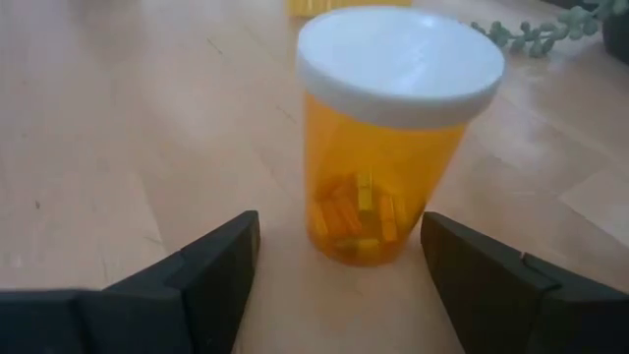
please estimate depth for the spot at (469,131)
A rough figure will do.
Its depth is about 162 mm.
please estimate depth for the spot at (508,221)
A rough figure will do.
Its depth is about 122 mm.
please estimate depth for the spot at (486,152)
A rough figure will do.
Its depth is about 150 mm.
